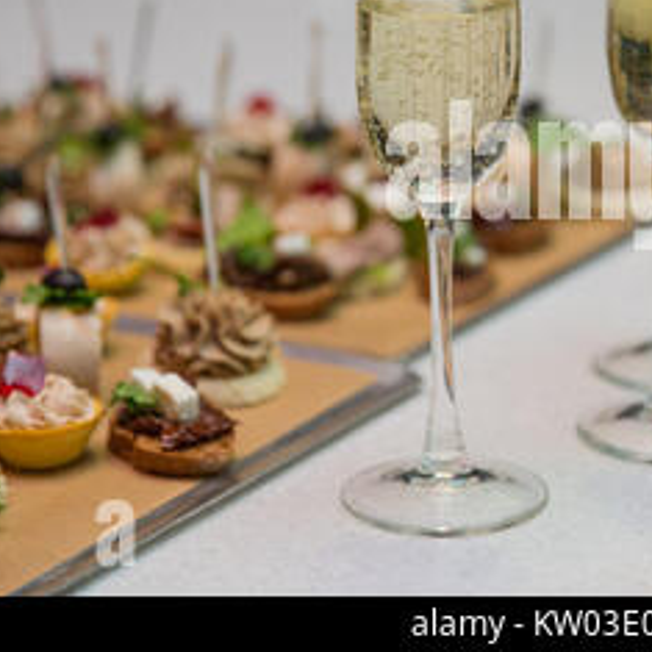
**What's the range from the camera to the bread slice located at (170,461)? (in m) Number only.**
0.963

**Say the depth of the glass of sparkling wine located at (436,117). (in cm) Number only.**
90.7

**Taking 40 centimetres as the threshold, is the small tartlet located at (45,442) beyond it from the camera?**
Yes

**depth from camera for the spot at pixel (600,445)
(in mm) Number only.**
1009

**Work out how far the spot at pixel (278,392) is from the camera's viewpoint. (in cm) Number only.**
104.8

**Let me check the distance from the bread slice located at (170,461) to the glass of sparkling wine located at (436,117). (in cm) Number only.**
15.6

